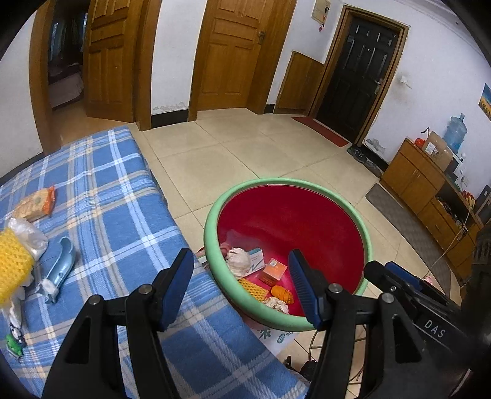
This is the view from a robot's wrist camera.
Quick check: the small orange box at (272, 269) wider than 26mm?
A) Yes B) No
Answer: A
